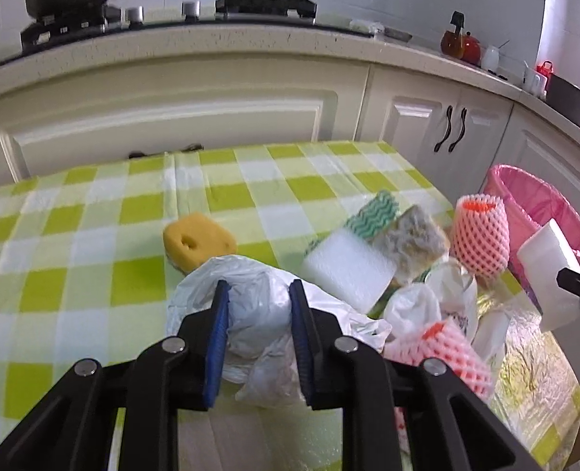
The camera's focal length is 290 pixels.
Operator: What's the range from the camera to the point at (x=184, y=256) (centimeters)? Tell me briefly.
Robot: 25.5 centimetres from the camera.
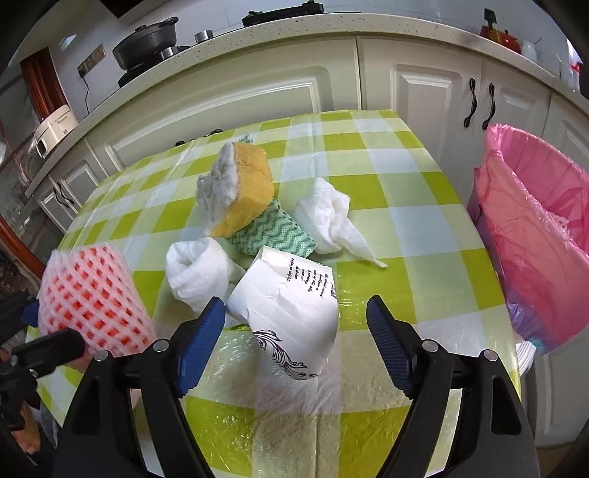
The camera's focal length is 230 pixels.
Operator: What's the range from the camera to the point at (x=164, y=188) (centimeters)? Tell me briefly.
Robot: 32.0 centimetres from the camera.
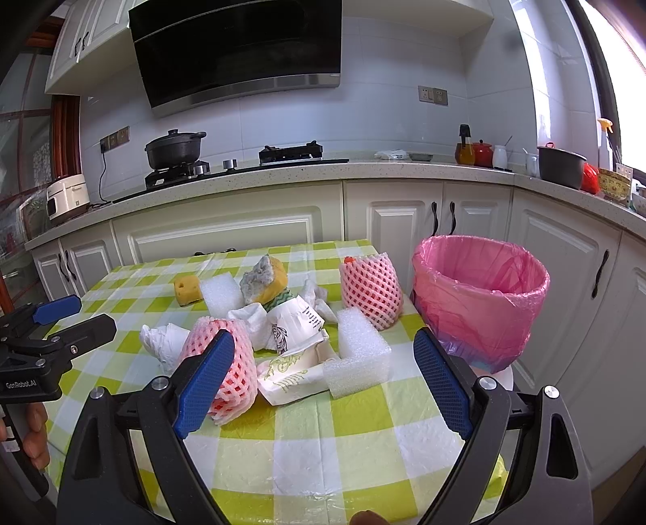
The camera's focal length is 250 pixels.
Operator: What's the range from the camera to the point at (x=274, y=316) (centimeters)? Tell me briefly.
Robot: 27.9 centimetres from the camera.
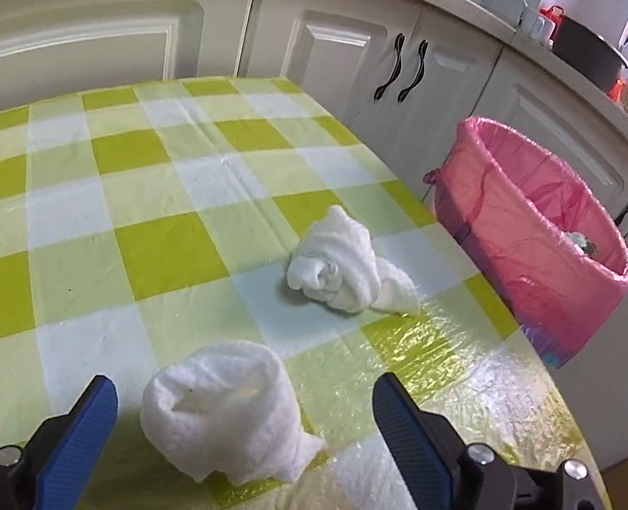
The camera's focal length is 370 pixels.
Operator: What's the range from the camera to the point at (x=68, y=62) (centimeters)? Tell me briefly.
Robot: 29.5 centimetres from the camera.
